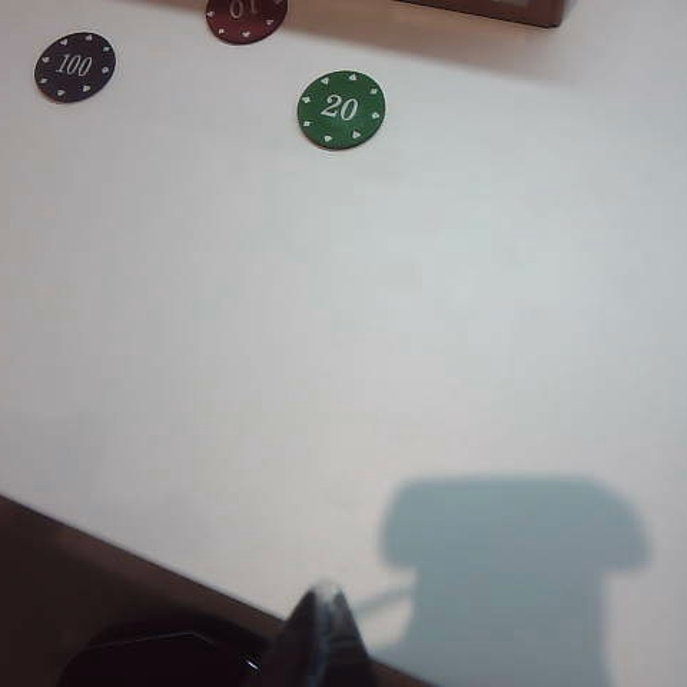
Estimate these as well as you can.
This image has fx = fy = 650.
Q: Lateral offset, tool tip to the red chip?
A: left 6.4 cm
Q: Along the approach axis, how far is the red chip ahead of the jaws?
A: 27.5 cm
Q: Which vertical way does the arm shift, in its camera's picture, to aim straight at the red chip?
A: up
